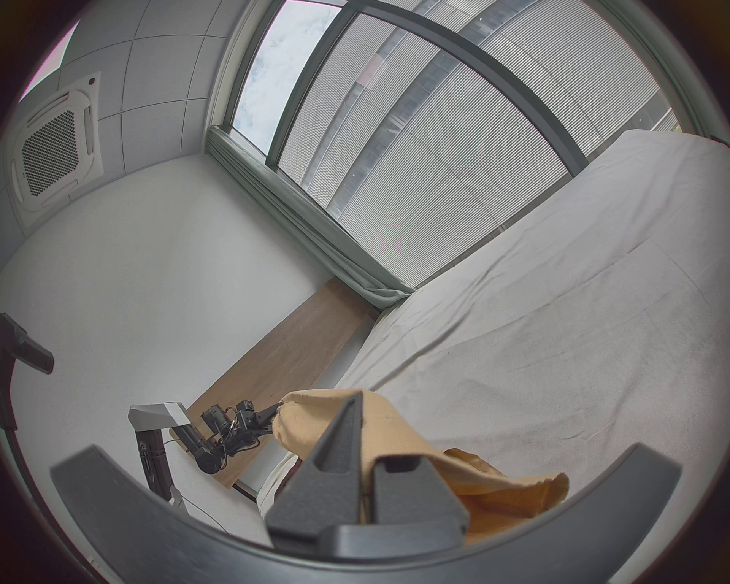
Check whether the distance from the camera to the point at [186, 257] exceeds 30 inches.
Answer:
yes
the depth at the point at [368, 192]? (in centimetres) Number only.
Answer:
124
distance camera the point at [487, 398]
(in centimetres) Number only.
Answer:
32
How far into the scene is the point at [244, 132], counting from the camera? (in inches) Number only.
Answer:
58
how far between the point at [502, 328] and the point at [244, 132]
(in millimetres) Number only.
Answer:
2568
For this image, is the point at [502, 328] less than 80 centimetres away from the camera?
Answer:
yes
